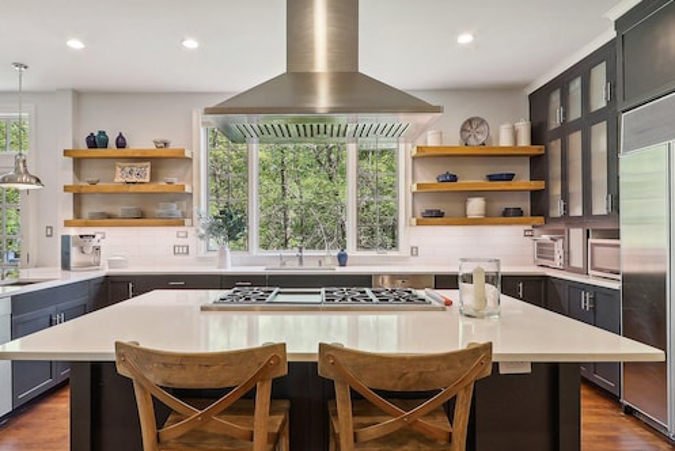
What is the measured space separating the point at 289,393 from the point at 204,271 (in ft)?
9.22

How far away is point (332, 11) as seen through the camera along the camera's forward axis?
2.38 meters

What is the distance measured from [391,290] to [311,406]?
1.05 metres

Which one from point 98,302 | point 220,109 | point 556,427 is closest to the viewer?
point 556,427

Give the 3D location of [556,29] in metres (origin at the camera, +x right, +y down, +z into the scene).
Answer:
(1.58, -1.42, 3.60)

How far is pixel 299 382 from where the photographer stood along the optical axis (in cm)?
189

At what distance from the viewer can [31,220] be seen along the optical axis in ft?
16.0

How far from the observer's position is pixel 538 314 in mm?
2190

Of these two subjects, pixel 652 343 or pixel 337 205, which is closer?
pixel 652 343

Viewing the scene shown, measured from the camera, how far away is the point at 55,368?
366cm

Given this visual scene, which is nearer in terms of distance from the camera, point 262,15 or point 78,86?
point 262,15

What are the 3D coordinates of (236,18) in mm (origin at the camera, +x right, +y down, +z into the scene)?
(-685, -1407, 3288)

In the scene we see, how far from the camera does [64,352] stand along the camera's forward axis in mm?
1472

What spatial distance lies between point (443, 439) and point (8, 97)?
5.43 m

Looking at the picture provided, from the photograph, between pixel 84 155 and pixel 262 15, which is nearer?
pixel 262 15

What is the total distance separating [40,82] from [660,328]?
5.40m

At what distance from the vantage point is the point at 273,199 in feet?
16.9

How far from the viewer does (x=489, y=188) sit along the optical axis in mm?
4872

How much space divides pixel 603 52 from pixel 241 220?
11.2ft

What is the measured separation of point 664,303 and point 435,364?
2.23 meters

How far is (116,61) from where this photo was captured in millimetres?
4091

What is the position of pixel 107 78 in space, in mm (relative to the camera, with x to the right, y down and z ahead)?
(-2174, -1394, 4528)

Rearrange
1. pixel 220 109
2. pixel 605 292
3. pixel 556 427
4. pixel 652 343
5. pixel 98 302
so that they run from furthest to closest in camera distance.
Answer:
pixel 98 302 > pixel 605 292 > pixel 652 343 > pixel 220 109 > pixel 556 427
